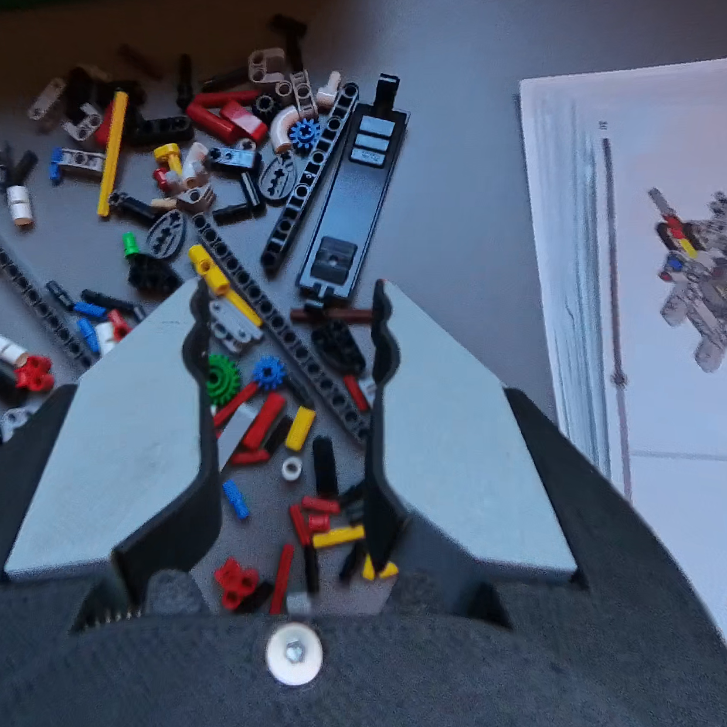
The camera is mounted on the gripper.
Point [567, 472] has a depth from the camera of 8.3cm.
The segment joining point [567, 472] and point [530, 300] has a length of 12.8cm.
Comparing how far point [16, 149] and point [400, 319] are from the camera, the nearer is point [400, 319].
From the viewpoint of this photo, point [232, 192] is 19.9cm away.
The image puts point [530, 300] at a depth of 19.9cm.
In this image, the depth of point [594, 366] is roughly 19.3cm.
